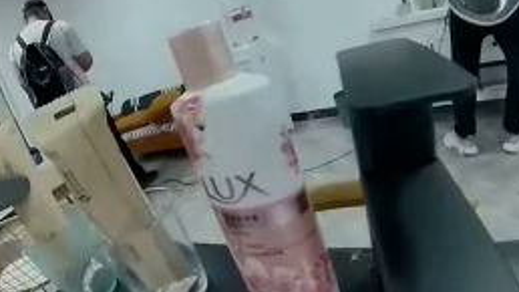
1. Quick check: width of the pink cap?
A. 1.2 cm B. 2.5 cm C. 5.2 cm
B
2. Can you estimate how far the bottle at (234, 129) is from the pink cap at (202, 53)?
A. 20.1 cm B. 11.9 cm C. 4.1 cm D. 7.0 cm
C
